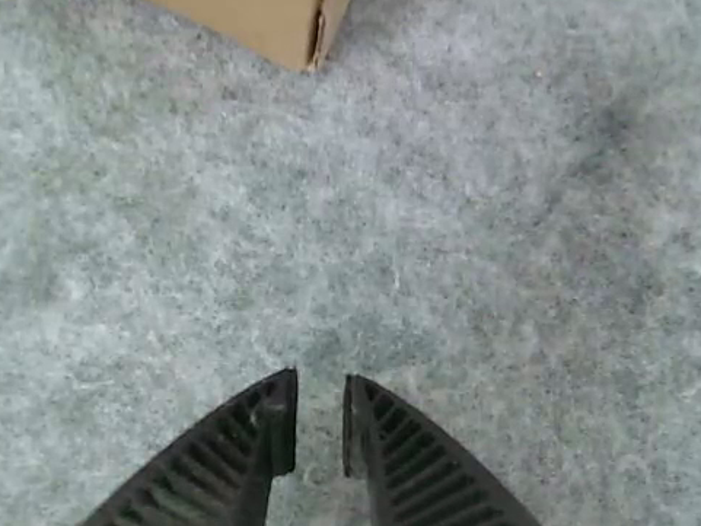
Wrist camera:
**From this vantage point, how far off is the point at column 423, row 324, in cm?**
It's 16.3 cm away.

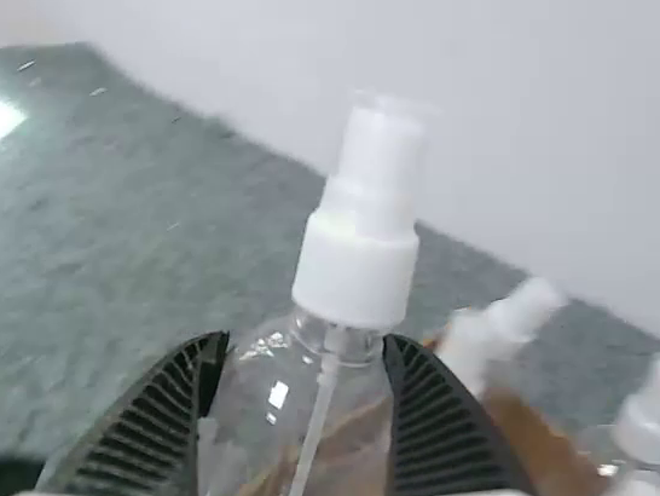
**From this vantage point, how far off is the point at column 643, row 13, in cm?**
It's 35.3 cm away.

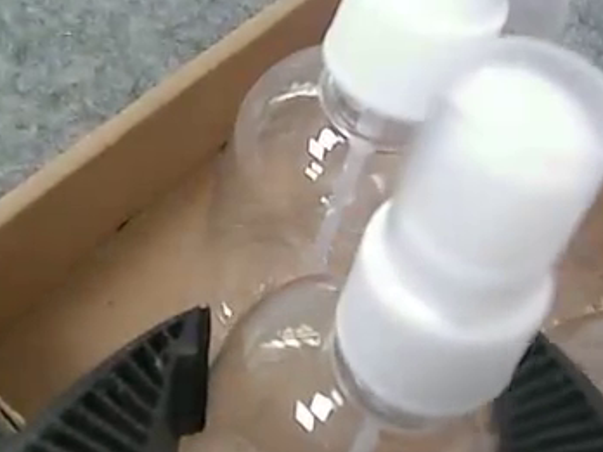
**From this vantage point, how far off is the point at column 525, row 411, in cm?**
It's 10.0 cm away.

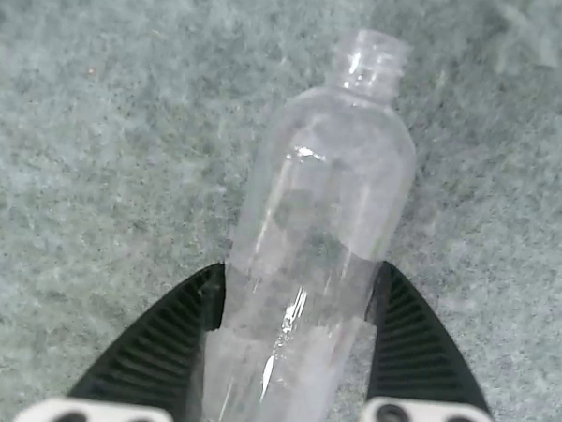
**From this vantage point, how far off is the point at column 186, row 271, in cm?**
It's 16.4 cm away.

